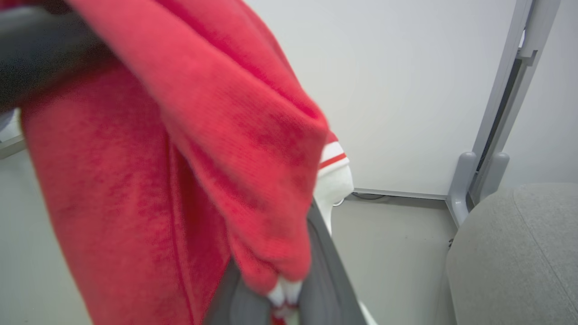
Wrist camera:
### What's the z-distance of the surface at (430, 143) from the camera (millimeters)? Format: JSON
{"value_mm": 617}

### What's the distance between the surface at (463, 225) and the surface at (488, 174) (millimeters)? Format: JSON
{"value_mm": 297}

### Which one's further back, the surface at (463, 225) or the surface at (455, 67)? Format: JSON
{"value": "surface at (455, 67)"}

